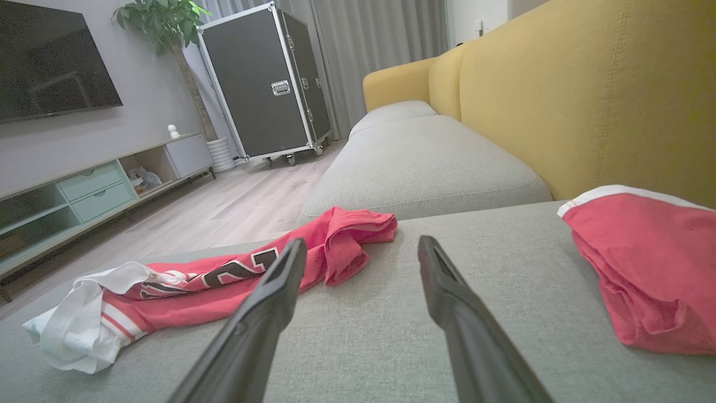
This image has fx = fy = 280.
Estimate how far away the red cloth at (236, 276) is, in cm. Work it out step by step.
Real span ≈ 33.3 cm
Edge pixels: (103, 318), (396, 227)
Span in pixels = √((396 - 103)² + (318 - 227)²) = 307 px
Depth = focal length × real span / span in pixels = 280 × 33.3 / 307 = 30.4 cm
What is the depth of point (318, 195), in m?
0.690
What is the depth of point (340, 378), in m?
0.197
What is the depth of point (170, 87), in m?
2.865
